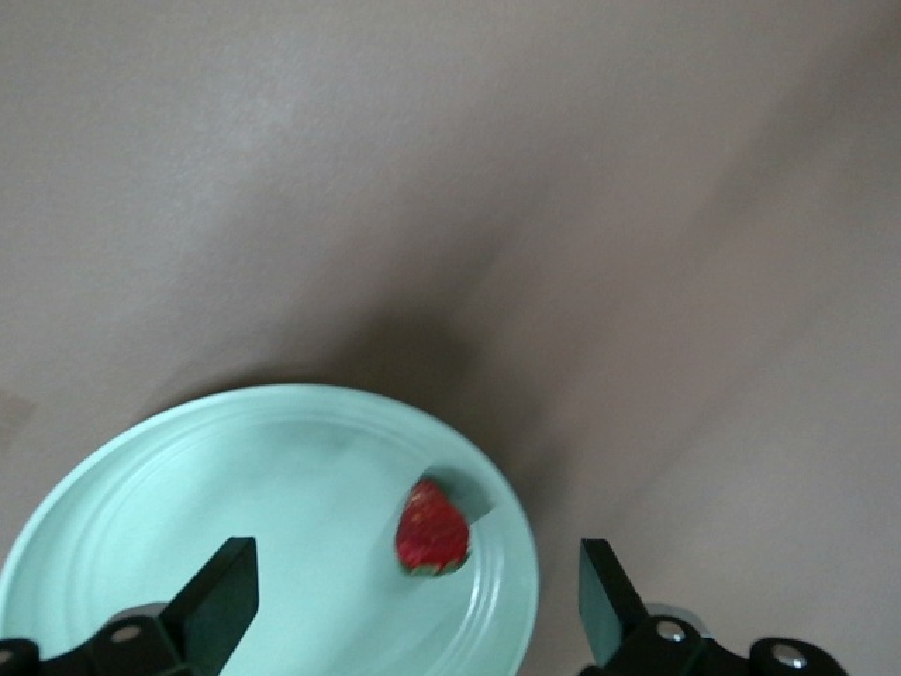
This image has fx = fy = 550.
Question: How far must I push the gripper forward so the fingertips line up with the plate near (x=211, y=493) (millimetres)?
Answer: Close to 47 mm.

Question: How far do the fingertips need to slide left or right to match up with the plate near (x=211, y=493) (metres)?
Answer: Something like 0.084 m to the left.

